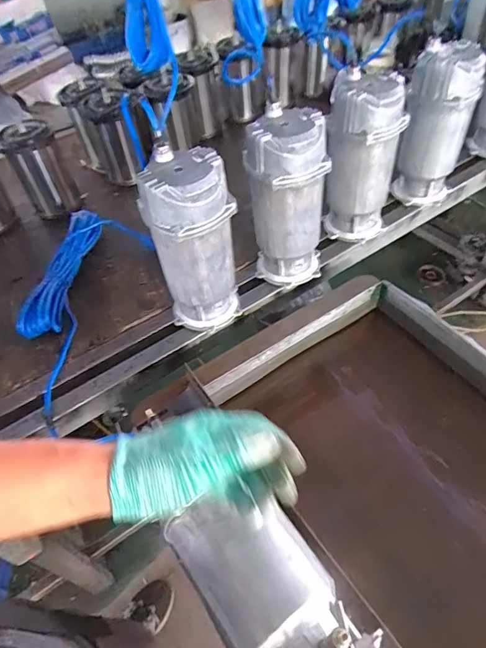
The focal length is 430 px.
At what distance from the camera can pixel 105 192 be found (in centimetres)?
120.7

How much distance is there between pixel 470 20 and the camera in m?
1.314

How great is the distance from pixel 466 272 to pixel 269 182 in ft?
5.361

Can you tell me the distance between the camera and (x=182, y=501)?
34.4 centimetres

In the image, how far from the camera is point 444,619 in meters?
0.658

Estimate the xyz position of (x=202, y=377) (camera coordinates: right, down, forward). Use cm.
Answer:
(-7.0, 9.2, 73.4)

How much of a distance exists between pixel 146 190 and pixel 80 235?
426 millimetres

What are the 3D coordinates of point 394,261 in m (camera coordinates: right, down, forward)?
(0.708, -0.290, 2.016)

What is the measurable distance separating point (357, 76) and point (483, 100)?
20.23 inches

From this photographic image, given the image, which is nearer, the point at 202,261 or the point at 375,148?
the point at 202,261

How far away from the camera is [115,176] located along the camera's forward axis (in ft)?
4.208

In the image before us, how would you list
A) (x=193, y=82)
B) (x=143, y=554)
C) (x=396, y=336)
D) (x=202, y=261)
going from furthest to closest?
(x=143, y=554) → (x=193, y=82) → (x=396, y=336) → (x=202, y=261)

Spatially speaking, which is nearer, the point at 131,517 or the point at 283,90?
the point at 131,517

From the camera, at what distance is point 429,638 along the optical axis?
0.652m

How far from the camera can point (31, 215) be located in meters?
1.145

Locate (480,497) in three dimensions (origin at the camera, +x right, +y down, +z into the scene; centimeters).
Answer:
(42.4, 31.1, 76.4)

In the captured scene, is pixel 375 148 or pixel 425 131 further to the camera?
pixel 425 131

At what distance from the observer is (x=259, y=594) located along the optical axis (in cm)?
42.8

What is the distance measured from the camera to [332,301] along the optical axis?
836mm

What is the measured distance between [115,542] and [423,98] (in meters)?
1.311

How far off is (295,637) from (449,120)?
90.6 centimetres

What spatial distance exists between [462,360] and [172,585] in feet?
3.350

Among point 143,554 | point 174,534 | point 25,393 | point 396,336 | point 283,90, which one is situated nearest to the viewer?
point 174,534
